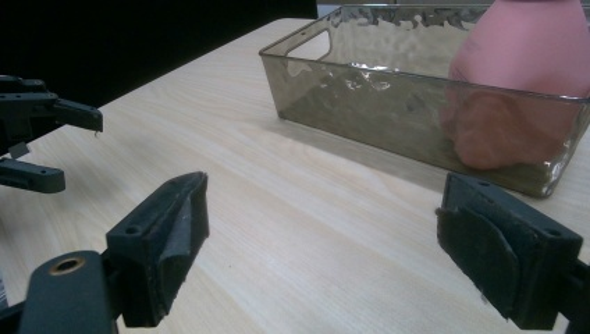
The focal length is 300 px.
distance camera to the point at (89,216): 28.5 centimetres
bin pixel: (376,98)
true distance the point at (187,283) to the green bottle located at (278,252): can't see any green bottle
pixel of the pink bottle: (522,77)
